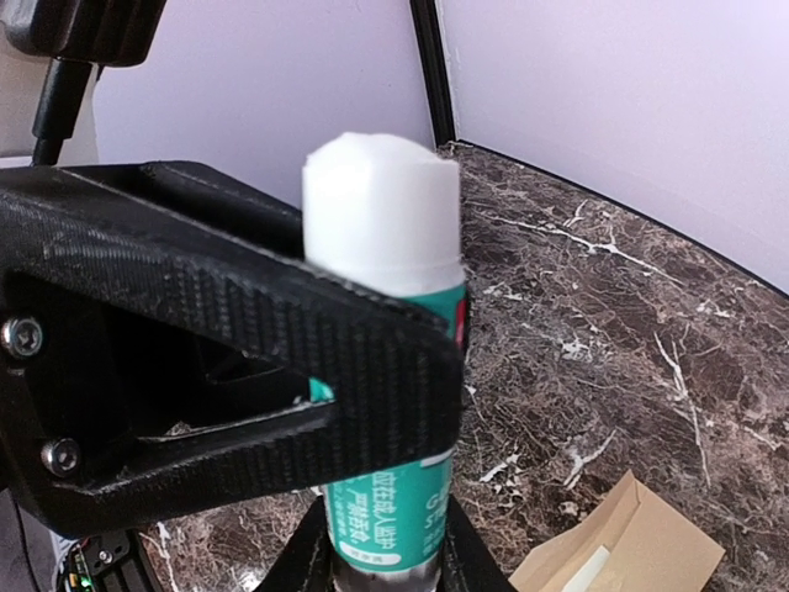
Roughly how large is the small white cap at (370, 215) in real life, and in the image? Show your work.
True size: about 2.0 cm
Endpoints: (304, 218), (459, 212)
Apparent size = sqrt((459 - 304)^2 + (218 - 212)^2) = 155 px
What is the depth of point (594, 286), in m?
0.435
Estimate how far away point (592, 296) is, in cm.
42.7
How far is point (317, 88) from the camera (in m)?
0.552
